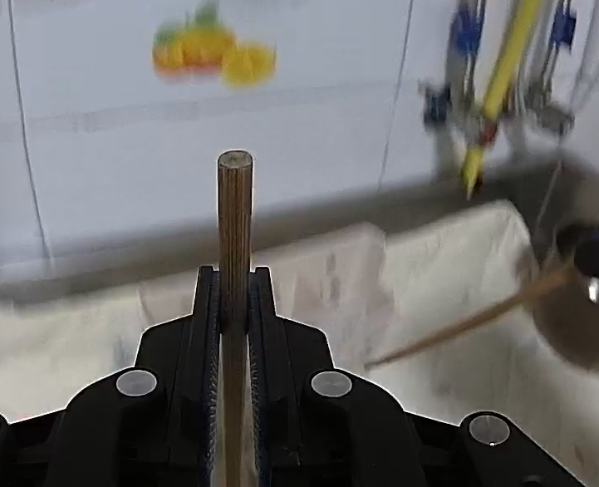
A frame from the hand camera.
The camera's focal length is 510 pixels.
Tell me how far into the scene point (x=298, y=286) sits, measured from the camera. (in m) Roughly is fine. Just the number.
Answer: 0.40
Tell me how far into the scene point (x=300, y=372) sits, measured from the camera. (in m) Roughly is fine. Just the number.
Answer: 0.09
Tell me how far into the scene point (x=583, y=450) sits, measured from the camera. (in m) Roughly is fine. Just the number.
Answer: 0.41
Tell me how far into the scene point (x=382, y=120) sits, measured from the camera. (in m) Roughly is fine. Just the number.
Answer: 0.48
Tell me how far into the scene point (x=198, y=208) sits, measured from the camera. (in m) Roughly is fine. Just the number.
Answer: 0.44
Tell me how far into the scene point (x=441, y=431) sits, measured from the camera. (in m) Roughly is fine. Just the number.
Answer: 0.08
